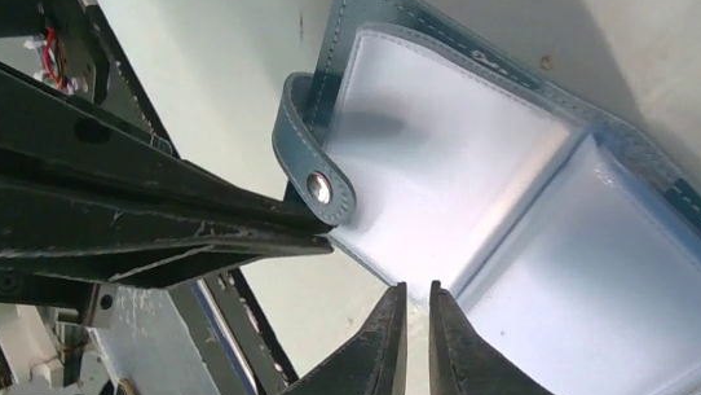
<question>How much do the fingers need to go left or right to get in line with the card holder located at column 511, row 196?
Options: left: 2.6cm | right: 2.6cm</question>
<answer>right: 2.6cm</answer>
<question>How far ahead, along the approach direction, is the card holder located at column 511, row 196 from the gripper fingers?
Options: 0.5cm | 2.2cm | 4.3cm | 1.1cm</question>
<answer>2.2cm</answer>
